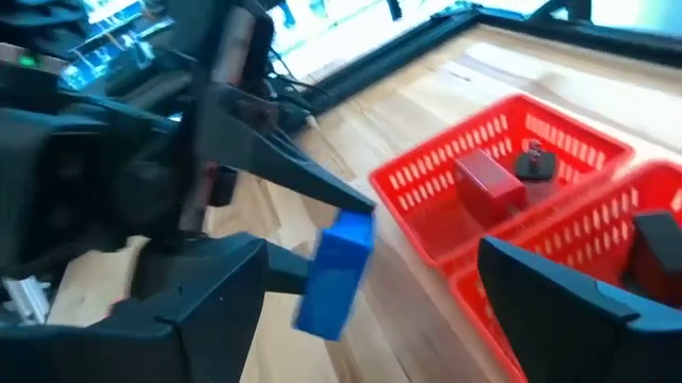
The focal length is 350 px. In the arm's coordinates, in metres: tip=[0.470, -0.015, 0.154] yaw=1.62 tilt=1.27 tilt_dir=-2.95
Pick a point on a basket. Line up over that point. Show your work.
Basket: pixel (583, 238)
Where the gripper would land: (380, 249)
Gap right in the image ≈ 0.096 m
Gap up in the image ≈ 0.076 m
Image right, in the arm's axes = (cos(yaw), sin(yaw)) = (cos(1.62), sin(1.62)) = (-0.049, 0.999)
Image up, in the arm's axes = (-sin(yaw), cos(yaw)) = (-0.999, -0.049)
Move = gap right · image right + gap up · image up = 0.096 · (-0.049, 0.999) + 0.076 · (-0.999, -0.049) = (-0.081, 0.092) m
Goal = tip + move = (0.470, -0.015) + (-0.081, 0.092) = (0.389, 0.077) m
Length of the move = √((-0.081)² + 0.092²) = 0.123 m
Lined up already (within 0.02 m)? 0.123 ≥ 0.02, so no
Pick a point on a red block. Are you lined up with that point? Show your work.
Red block: pixel (491, 190)
Where the gripper would land: (380, 249)
Gap right in the image ≈ 0.055 m
Gap up in the image ≈ 0.121 m
Image right, in the arm's axes = (cos(yaw), sin(yaw)) = (cos(1.62), sin(1.62)) = (-0.049, 0.999)
Image up, in the arm's axes = (-sin(yaw), cos(yaw)) = (-0.999, -0.049)
Move = gap right · image right + gap up · image up = 0.055 · (-0.049, 0.999) + 0.121 · (-0.999, -0.049) = (-0.124, 0.049) m
Goal = tip + move = (0.470, -0.015) + (-0.124, 0.049) = (0.346, 0.034) m
Length of the move = √((-0.124)² + 0.049²) = 0.133 m
Lined up (within 0.02 m)? 0.133 ≥ 0.02, so no
